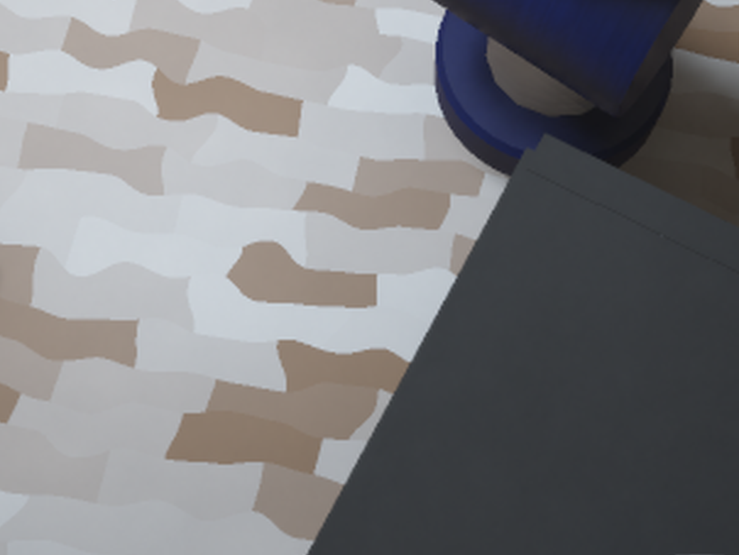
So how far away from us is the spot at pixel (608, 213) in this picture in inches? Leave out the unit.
15.3

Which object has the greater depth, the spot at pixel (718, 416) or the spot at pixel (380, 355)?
spot at pixel (380, 355)

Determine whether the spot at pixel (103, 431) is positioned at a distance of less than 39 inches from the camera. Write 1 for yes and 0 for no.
1

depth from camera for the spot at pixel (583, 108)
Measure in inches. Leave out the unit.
22.7

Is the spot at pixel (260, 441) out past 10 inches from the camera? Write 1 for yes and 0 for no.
1

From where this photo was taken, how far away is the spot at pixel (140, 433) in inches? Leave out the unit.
22.5

